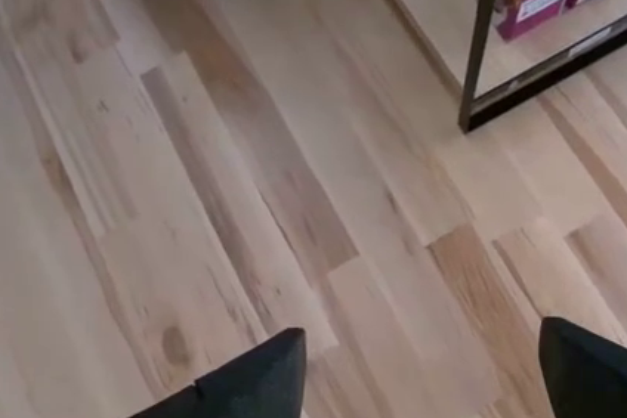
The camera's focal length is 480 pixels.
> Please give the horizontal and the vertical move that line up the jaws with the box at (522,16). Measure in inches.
right 3.2 inches, up 3.6 inches
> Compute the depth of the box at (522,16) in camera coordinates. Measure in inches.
12.2 inches
